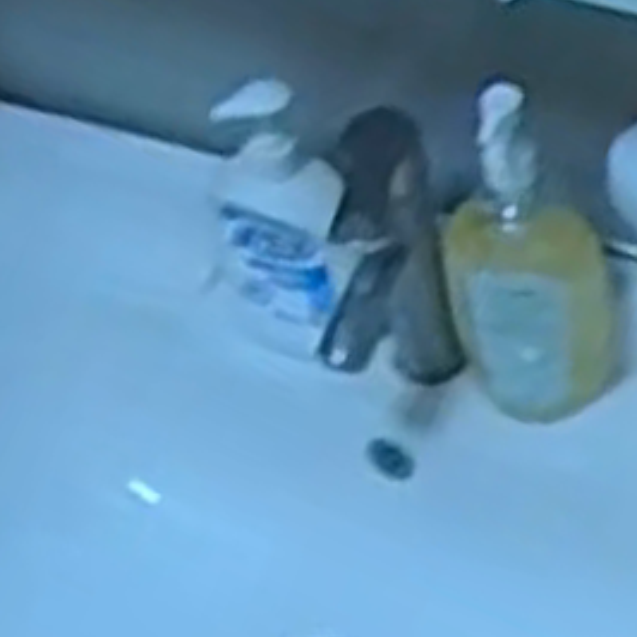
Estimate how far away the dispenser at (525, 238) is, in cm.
104.4
